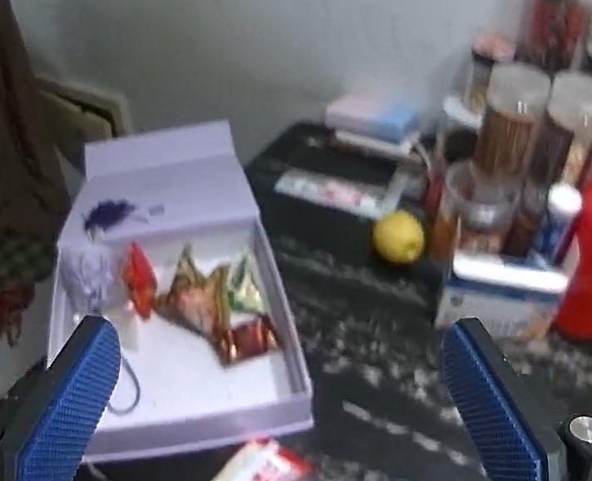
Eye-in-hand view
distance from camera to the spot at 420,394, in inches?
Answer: About 17.6 in
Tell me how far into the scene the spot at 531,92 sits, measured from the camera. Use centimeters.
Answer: About 40.8 cm
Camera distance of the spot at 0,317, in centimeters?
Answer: About 82.5 cm
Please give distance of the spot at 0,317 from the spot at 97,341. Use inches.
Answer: About 34.6 in
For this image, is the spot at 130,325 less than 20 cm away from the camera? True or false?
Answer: False
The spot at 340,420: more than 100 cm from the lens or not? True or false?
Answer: False
